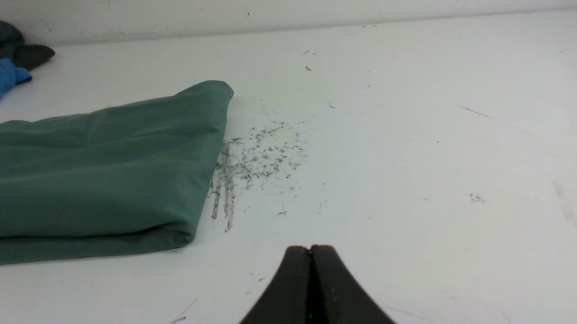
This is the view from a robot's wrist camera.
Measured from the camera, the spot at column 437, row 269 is 29 cm away.
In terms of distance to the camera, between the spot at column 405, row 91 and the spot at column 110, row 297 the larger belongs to the spot at column 405, row 91.
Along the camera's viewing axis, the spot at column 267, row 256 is 32 cm out.
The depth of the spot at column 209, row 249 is 33 cm.
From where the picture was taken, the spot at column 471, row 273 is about 29 cm away.
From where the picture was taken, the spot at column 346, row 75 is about 58 cm away.
